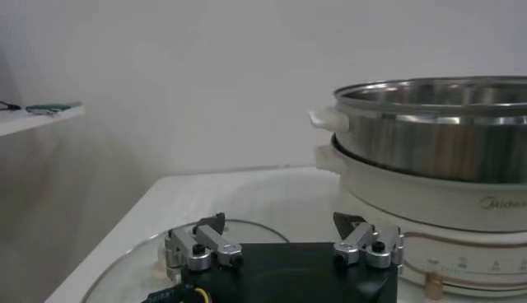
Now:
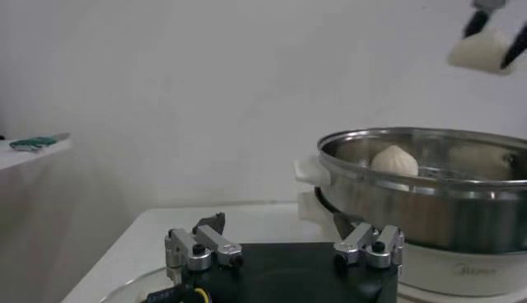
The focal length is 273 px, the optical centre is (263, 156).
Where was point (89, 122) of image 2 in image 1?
[101, 91]
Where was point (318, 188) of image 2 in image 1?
[335, 138]
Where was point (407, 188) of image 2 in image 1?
[430, 120]
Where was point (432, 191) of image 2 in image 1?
[458, 120]
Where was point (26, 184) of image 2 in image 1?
[45, 156]
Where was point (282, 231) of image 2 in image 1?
[296, 192]
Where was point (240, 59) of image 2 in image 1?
[250, 19]
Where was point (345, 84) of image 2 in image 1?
[359, 41]
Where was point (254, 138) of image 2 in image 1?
[266, 102]
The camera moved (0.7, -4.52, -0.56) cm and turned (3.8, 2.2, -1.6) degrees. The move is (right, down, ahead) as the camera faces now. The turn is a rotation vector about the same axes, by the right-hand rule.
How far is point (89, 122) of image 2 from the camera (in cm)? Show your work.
Same point in image 1: (101, 91)
Lens distortion: small
Without the rotation = (101, 91) rotated by (-3.8, -2.2, 1.6) degrees = (91, 104)
Parallax in y = 104 - 122 = -18 px
Pixels from centre = 104 - 156 = -52 px
Depth = (focal length · move down - pixels from centre · move ahead) / parallax = (273 · (-4.52) - (-52) · (-0.56)) / (-18) = (-1233.96 - 29.12) / (-18) = -1263.08 / (-18) = 70.2 cm
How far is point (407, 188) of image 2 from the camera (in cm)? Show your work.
Same point in image 1: (430, 120)
Lens distortion: small
Without the rotation = (430, 120) rotated by (-3.8, -2.2, 1.6) degrees = (416, 143)
Parallax in y = 143 - 188 = -45 px
Pixels from centre = 143 - 156 = -13 px
Depth = (focal length · move down - pixels from centre · move ahead) / parallax = (273 · (-4.52) - (-13) · (-0.56)) / (-45) = (-1233.96 - 7.28) / (-45) = -1241.24 / (-45) = 27.6 cm
